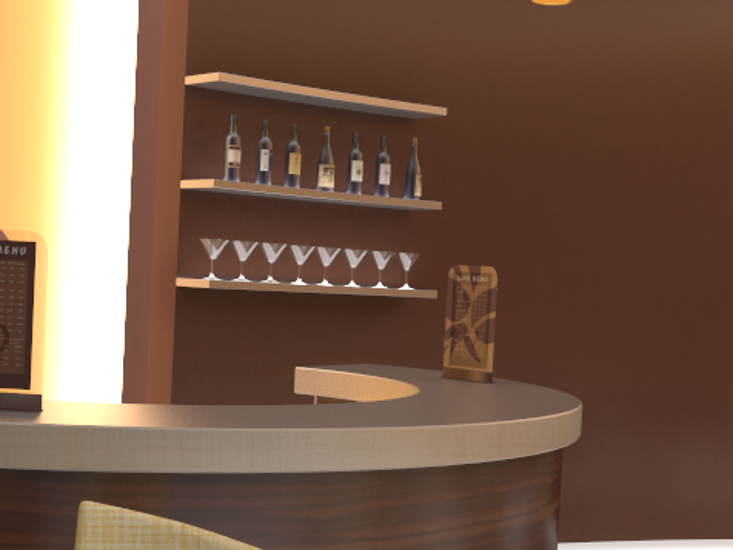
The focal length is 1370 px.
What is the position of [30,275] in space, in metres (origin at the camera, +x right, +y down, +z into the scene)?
(-0.77, 0.00, 3.18)

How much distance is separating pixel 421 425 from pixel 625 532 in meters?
4.38

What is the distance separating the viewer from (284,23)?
6.29 meters

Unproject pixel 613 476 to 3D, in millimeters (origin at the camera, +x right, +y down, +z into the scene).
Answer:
(1336, 1089, 7287)

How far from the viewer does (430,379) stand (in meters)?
4.85

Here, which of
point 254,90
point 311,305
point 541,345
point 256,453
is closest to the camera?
point 256,453

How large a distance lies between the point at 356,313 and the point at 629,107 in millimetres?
1943

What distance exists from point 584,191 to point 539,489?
361cm

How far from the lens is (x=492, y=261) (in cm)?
696

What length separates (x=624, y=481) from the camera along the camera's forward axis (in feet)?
24.0

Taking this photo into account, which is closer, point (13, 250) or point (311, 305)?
point (13, 250)

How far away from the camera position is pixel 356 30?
6.53 metres

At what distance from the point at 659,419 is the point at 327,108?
2553mm

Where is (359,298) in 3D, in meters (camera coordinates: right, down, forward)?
(-0.03, 0.11, 6.57)

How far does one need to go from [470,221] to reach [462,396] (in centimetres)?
280

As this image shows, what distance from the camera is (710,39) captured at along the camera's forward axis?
7441 mm

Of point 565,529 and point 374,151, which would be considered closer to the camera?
point 374,151

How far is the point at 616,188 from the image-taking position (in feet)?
23.8

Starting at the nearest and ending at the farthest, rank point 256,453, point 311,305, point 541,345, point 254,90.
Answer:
1. point 256,453
2. point 254,90
3. point 311,305
4. point 541,345

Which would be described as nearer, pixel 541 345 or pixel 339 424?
pixel 339 424

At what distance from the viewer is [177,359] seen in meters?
5.98

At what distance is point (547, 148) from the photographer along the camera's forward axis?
7092 millimetres

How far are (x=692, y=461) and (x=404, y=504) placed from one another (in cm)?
452
